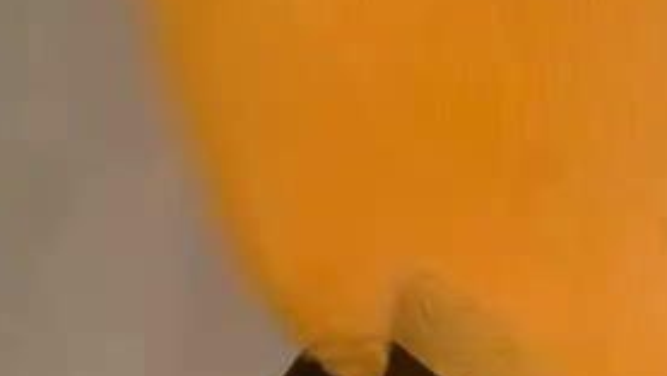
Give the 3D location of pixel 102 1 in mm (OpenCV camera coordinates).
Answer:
(-85, -68, 287)

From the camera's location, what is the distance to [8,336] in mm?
284

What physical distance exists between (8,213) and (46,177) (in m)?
0.02

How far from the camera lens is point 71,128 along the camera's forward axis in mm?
285

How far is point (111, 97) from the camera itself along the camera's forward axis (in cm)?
28.3

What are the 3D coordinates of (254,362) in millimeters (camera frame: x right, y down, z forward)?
(-28, 60, 267)

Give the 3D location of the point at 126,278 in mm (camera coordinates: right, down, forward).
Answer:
(-75, 33, 277)

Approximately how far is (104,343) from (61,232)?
44 mm

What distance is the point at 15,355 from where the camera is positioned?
0.28 meters

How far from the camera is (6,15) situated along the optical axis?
0.29 m

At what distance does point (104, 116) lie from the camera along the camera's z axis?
28.3 cm

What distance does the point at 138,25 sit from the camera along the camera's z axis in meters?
0.28

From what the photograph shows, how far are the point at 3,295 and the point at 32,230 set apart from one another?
2.7 centimetres

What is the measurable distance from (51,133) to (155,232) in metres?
0.06

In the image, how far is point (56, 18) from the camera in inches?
11.40

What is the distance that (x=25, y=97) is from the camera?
0.950 ft
